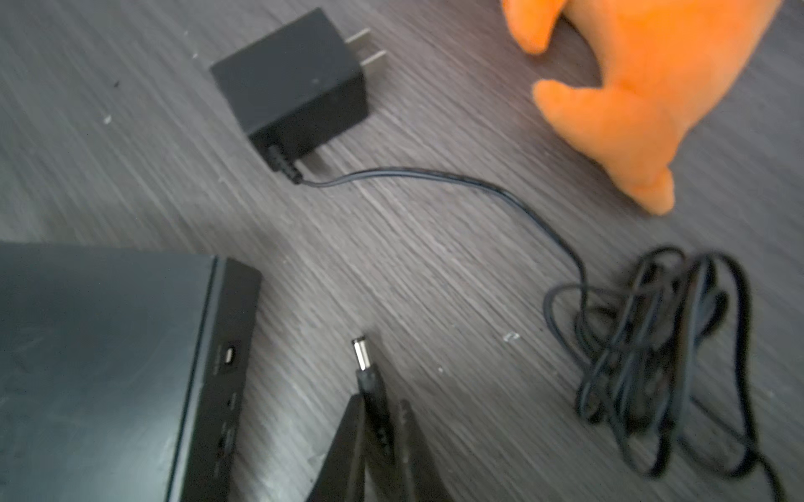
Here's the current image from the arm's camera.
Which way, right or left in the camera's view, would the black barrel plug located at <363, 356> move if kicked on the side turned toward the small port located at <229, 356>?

Right

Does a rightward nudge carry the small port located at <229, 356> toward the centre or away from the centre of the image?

Toward the centre

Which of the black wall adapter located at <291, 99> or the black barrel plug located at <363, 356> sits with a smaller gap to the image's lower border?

The black barrel plug

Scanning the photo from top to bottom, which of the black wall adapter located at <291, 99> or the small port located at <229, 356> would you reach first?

The black wall adapter

